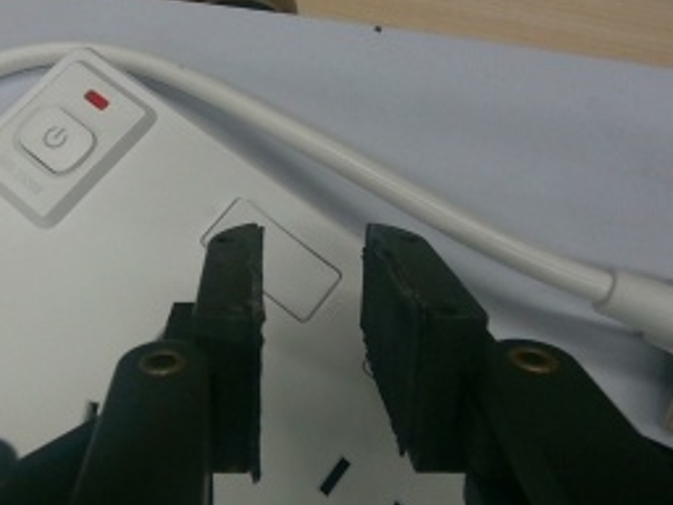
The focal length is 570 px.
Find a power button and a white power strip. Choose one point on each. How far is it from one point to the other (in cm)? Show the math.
Power button: pixel (56, 140), depth ~ 13.5 cm
White power strip: pixel (24, 272), depth ~ 12.7 cm
Offset across the image ~ 3.1 cm
Depth offset = 13.5 - 12.7 = 0.8 cm
Distance = sqrt(offset across the image**2 + depth offset**2) = sqrt(3.1**2 + 0.8**2) = 3.2 cm
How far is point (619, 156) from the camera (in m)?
0.16
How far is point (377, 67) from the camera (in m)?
0.17
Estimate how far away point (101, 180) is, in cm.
13.4
